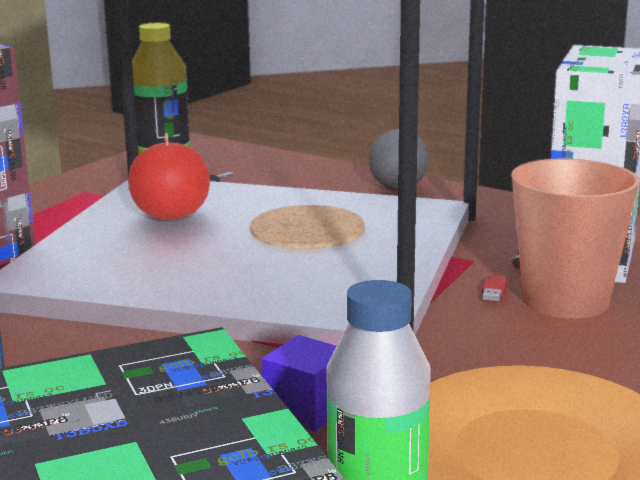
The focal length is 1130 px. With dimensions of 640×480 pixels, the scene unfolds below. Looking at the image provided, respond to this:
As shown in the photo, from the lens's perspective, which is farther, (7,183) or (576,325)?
(7,183)

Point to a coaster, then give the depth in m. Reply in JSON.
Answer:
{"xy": [307, 226], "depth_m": 0.921}

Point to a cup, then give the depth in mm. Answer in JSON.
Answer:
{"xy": [571, 233], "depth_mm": 765}

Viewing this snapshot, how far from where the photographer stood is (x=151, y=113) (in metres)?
1.133

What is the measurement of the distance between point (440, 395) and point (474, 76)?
14.16 inches

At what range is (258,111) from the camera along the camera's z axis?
12.282 feet

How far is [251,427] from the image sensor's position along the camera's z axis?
563mm

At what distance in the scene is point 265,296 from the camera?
0.800 m

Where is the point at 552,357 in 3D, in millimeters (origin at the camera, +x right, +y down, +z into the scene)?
(153, 77, 741)

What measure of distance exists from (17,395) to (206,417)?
0.105 metres

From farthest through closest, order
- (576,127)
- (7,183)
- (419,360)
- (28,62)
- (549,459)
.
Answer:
(28,62) > (7,183) > (576,127) > (549,459) > (419,360)

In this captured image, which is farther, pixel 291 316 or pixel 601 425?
pixel 291 316

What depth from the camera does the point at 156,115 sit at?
44.63 inches

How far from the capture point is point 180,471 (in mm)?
527

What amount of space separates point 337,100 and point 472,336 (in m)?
3.148

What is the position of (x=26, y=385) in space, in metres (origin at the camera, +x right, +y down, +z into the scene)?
(-0.158, 0.078, 0.607)

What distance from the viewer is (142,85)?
1125 millimetres

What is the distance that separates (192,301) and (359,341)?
0.295 meters

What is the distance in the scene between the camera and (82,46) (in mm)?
4054
